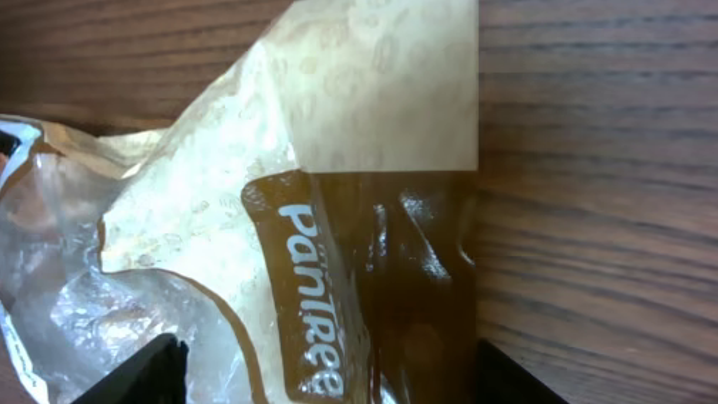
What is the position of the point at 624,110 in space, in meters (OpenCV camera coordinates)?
(0.073, -0.025, 0.130)

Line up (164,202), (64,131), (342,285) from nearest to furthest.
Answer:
(342,285) → (164,202) → (64,131)

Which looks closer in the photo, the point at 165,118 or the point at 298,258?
the point at 298,258

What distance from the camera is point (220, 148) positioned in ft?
0.471

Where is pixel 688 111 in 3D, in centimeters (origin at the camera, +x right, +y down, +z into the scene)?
(8.8, -2.4, 12.6)

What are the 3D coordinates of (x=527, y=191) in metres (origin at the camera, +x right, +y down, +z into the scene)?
(0.051, -0.003, 0.142)

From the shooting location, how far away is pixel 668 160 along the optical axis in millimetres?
129

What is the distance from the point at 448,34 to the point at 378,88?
0.027 m

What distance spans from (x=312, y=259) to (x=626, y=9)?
0.357ft

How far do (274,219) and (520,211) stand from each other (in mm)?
74

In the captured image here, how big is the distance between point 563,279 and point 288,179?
8.8 centimetres

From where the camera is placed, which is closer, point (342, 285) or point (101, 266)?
point (342, 285)

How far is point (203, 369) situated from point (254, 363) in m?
0.021

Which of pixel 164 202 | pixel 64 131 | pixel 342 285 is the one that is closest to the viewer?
pixel 342 285

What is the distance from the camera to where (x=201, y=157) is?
0.478 feet

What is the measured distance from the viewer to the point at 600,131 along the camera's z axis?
0.436 ft

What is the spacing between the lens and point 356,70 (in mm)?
138

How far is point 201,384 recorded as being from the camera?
14.3cm

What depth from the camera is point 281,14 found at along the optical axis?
15.7cm

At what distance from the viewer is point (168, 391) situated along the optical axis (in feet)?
0.281

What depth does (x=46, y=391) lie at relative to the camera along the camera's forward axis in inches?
6.53

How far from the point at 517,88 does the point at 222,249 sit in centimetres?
10.0

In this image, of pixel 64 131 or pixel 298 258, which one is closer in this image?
pixel 298 258
